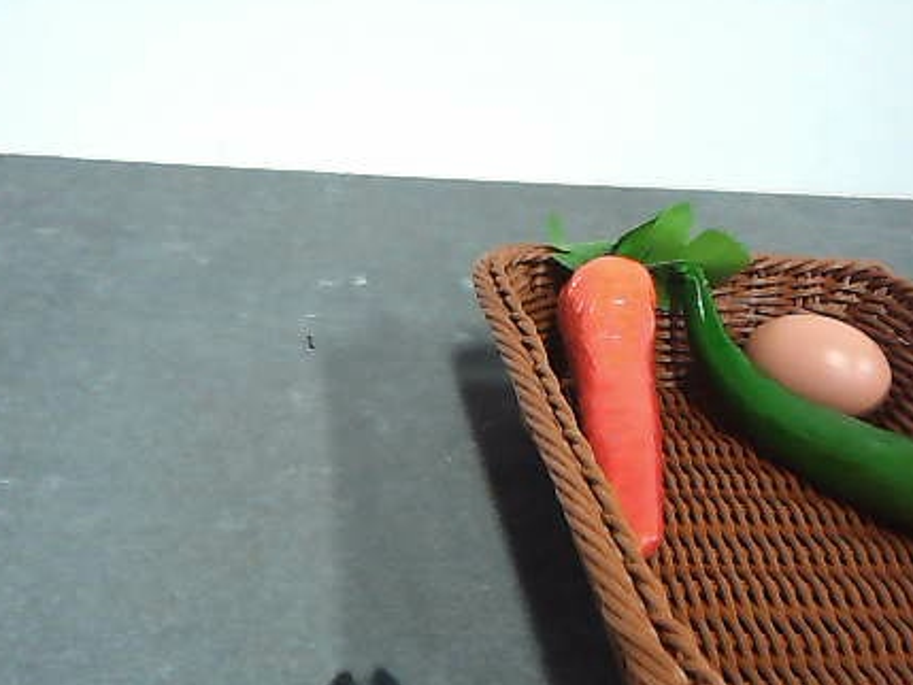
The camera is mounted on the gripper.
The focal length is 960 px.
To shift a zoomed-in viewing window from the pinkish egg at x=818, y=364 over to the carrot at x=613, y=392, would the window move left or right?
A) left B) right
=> A
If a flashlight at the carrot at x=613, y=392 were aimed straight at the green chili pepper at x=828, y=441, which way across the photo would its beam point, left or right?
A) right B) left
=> A
